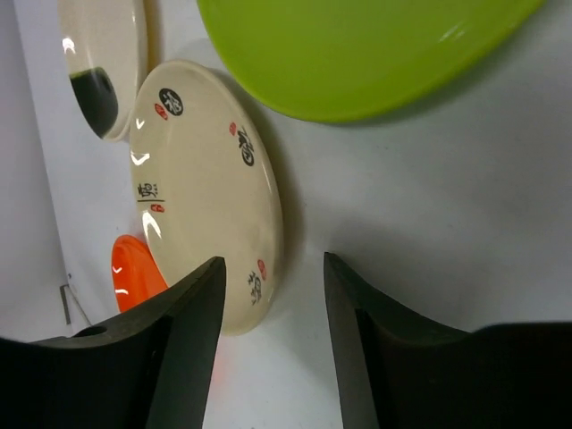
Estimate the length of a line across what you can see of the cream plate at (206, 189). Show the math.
Real size ≈ 15.1 cm
Edge pixels: (170, 61), (244, 332)
Apparent size = √((244 − 170)² + (332 − 61)²) = 281 px
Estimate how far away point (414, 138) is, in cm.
11.3
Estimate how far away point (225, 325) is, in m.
0.215
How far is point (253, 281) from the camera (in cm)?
19.5
